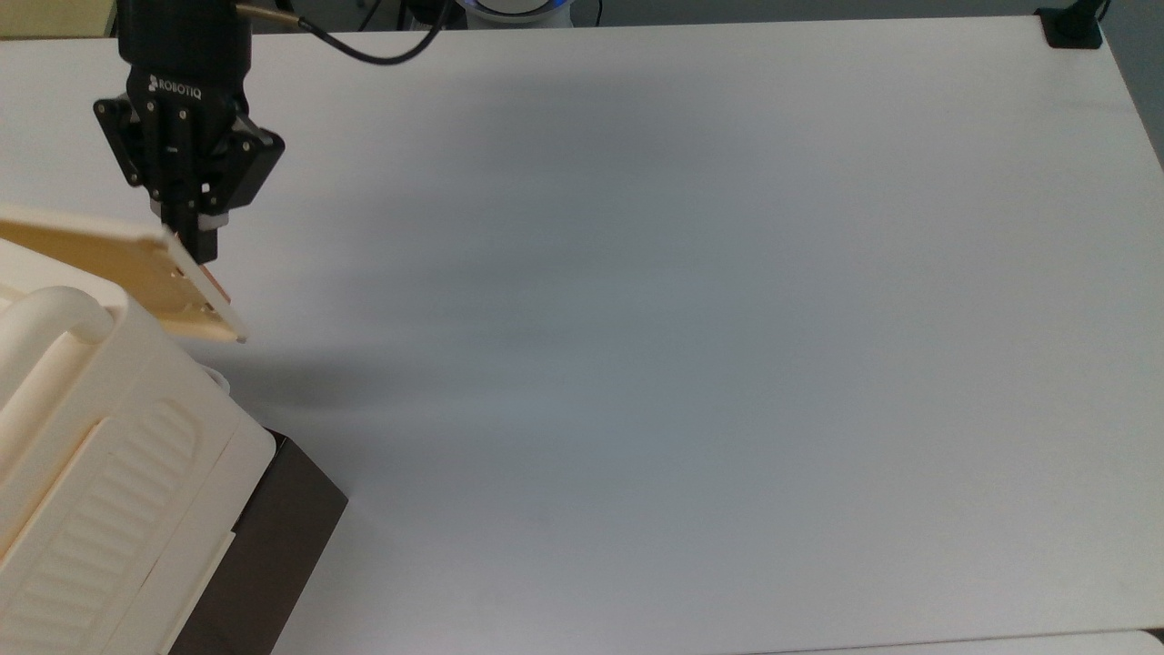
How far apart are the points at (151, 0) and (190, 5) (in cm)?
2.0
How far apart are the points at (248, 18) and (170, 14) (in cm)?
5.1
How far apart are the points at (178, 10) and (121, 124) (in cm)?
10.8
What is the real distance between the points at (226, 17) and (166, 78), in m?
0.06
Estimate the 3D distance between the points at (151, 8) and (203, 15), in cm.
2.7
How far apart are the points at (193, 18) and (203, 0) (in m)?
0.01
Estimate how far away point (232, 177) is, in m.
0.51
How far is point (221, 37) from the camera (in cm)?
48.2
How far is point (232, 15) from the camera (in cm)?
48.7
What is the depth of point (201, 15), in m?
0.47
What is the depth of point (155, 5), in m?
0.46
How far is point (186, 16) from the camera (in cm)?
46.5
